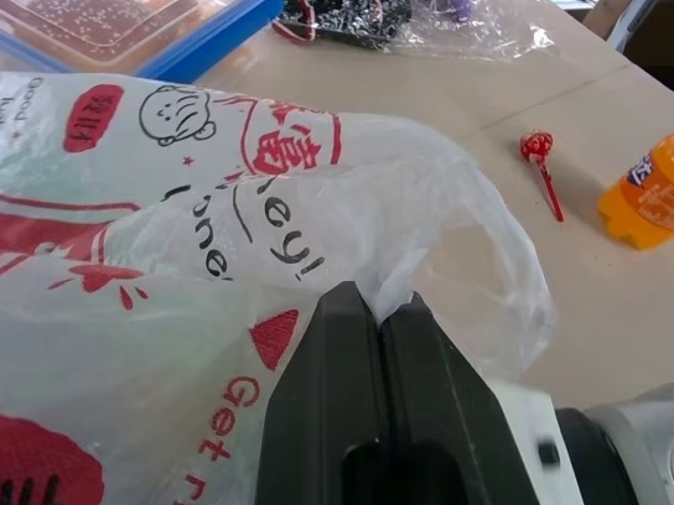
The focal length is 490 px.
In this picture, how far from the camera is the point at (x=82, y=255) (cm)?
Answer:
Roughly 12.3cm.
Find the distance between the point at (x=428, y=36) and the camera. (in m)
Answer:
Approximately 0.457m.
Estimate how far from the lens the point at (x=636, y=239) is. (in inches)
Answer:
Depth: 14.7in.
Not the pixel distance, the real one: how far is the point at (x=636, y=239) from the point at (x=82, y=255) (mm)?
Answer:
Estimated: 385mm.
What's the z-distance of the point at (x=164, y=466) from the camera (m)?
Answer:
Estimated at 0.092m.
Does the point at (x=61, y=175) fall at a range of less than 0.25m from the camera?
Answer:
yep
